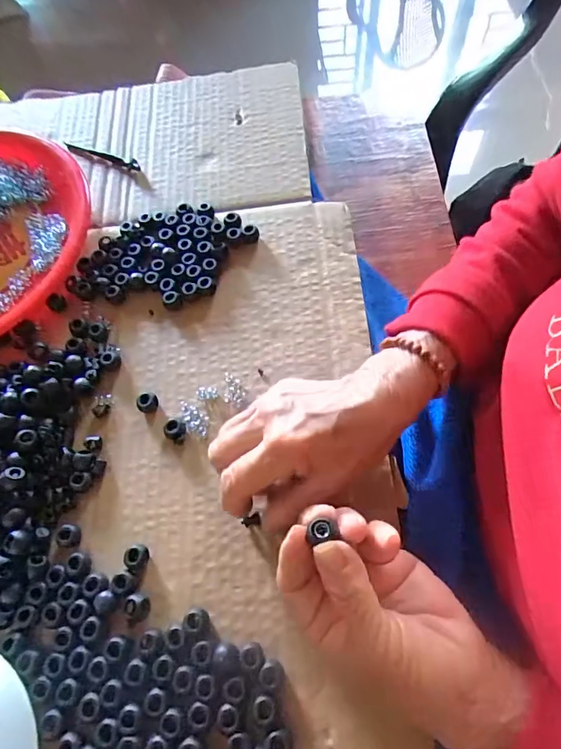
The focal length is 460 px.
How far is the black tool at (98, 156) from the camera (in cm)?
45.9
